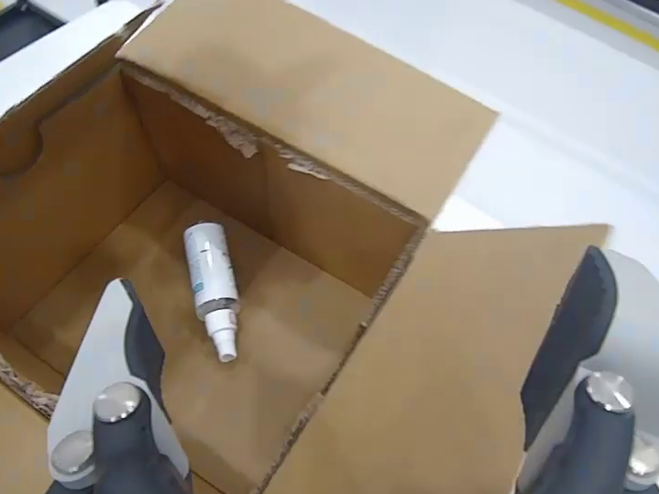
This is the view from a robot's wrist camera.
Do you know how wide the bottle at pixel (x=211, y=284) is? about 3.9 centimetres
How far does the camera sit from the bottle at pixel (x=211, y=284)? about 38.9 centimetres
